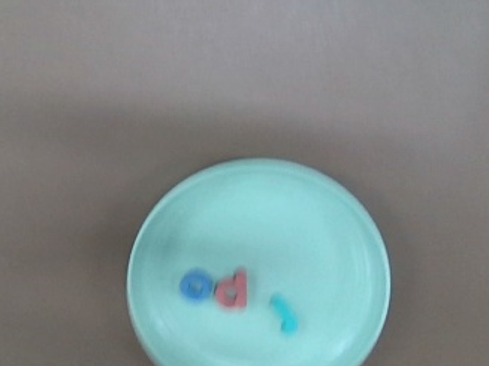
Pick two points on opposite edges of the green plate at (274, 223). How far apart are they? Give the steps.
Physical span ≈ 19.8 cm
Edges: (127, 283), (389, 283)
Span in pixels = 389 - 127 = 262 px
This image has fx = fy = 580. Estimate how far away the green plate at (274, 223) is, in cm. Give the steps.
Distance from the camera = focal length · physical span / span in pixels = 580 · 19.8 / 262 = 43.8 cm
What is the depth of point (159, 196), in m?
0.455
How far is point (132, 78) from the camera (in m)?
0.439
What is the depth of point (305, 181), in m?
0.431
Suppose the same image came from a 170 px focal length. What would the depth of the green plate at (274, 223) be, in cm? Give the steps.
Distance from the camera = focal length · physical span / span in pixels = 170 · 19.8 / 262 = 12.8 cm
